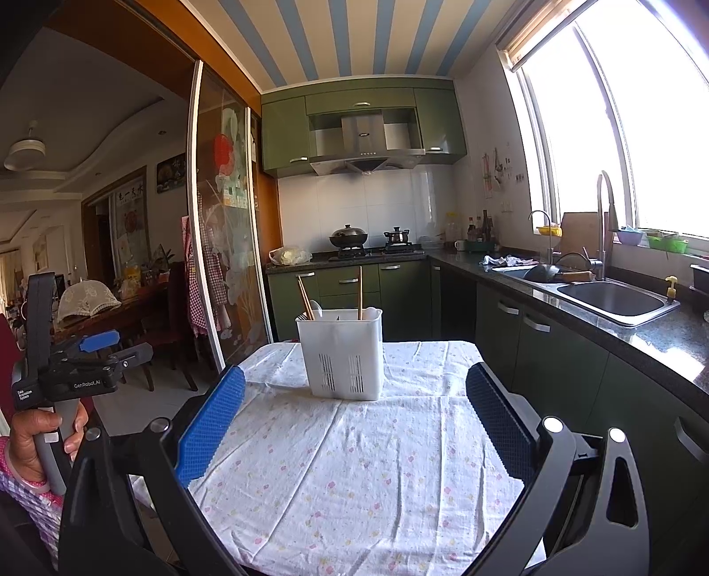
From the viewpoint of this photo, the holder at (341, 352) is 45 centimeters away.
Pixel (141, 215) appears at a camera distance of 257 centimeters.
Of pixel (150, 205) and pixel (168, 402), the one in front from the camera's view is pixel (168, 402).
Looking through the camera, pixel (280, 365) is about 63 centimeters away.
By my estimate, pixel (137, 149) is 226 centimeters from the camera.
From the lens, pixel (459, 287) is about 138 centimeters away.
Pixel (135, 197) has a depth from the camera of 252 centimeters.
